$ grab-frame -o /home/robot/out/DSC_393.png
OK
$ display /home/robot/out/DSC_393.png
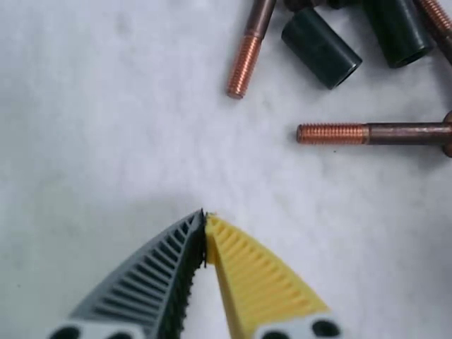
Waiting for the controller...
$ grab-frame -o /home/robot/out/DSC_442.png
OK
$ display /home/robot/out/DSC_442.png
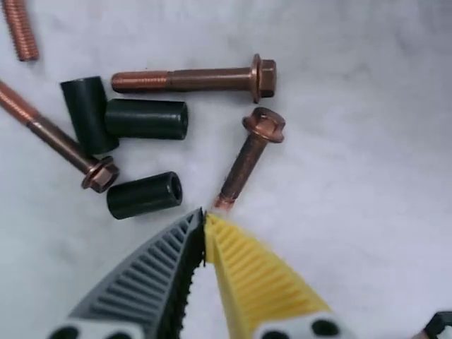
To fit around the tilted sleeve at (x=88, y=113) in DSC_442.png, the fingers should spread 15 mm.
